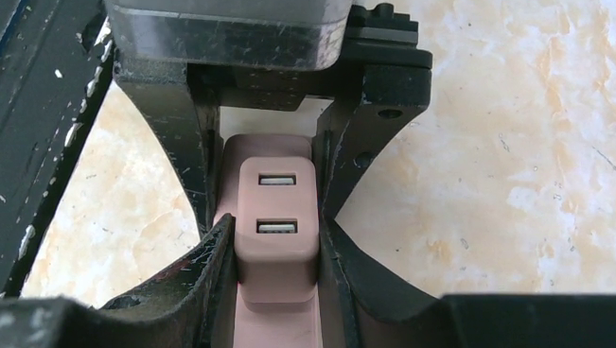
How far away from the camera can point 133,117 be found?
0.769 feet

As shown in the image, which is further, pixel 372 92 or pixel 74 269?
pixel 74 269

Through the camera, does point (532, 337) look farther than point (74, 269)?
No

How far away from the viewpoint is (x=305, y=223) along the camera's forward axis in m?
0.126

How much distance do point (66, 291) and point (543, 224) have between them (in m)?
0.261

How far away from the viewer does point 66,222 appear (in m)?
0.222

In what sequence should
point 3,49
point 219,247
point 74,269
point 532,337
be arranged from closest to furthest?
point 532,337, point 219,247, point 74,269, point 3,49

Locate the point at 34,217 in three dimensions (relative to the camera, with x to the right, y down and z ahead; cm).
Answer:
(-15.2, 2.4, 22.0)

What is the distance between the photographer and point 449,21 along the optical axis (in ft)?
0.819

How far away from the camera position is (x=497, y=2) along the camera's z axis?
0.829ft

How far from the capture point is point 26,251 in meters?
0.218

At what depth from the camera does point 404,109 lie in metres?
0.123

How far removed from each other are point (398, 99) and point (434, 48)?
0.472 ft

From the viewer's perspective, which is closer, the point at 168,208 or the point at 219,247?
the point at 219,247

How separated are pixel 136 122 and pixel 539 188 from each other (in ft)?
0.759

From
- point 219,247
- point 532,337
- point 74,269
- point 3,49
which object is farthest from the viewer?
point 3,49

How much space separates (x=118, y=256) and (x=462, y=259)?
0.186 m

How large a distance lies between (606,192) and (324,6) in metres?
0.235

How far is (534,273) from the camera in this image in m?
0.221

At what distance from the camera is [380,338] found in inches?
1.28

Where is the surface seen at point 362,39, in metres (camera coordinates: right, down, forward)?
(0.016, -0.040, 0.123)

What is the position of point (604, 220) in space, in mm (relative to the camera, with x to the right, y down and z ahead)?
(162, 26, 227)

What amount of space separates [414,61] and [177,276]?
8.8 centimetres
